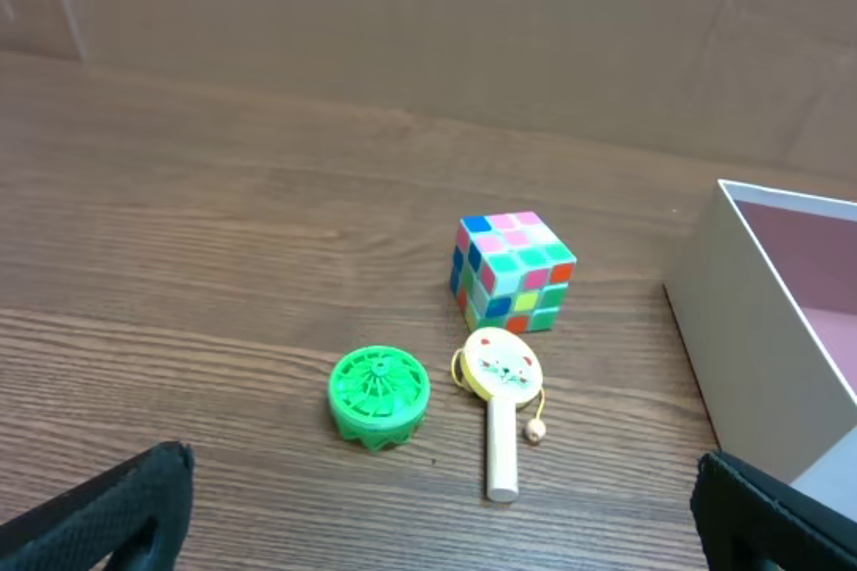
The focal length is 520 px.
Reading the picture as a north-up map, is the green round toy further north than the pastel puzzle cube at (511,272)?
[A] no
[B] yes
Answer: A
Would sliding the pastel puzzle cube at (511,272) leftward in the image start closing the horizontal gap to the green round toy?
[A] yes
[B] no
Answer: A
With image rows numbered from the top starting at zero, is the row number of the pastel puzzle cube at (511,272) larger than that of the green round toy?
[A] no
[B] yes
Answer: A
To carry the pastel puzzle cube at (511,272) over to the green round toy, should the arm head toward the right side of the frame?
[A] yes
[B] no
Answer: B
